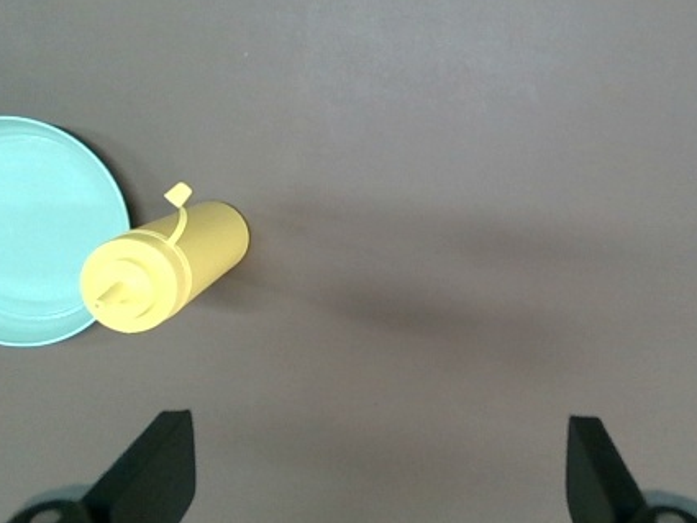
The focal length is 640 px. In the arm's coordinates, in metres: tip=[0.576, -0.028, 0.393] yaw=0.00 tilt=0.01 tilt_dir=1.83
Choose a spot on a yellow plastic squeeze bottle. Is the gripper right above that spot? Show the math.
Yellow plastic squeeze bottle: pixel (141, 276)
Going straight down, the gripper lands at: (412, 216)
Offset right in the image ≈ -0.163 m
Offset up in the image ≈ -0.011 m
Image right, in the arm's axes = (cos(yaw), sin(yaw)) = (cos(0.00), sin(0.00)) = (1.000, 0.000)
Image up, in the arm's axes = (-sin(yaw), cos(yaw)) = (0.000, 1.000)
Move = offset right × image right + offset up × image up = -0.163 × (1.000, 0.000) + (-0.011) × (0.000, 1.000) = (-0.163, -0.011) m
Goal = tip + move = (0.576, -0.028) + (-0.163, -0.011) = (0.413, -0.039) m
Length of the move = √((-0.163)² + (-0.011)²) = 0.163 m
Lined up (within 0.02 m)? 0.163 ≥ 0.02, so no
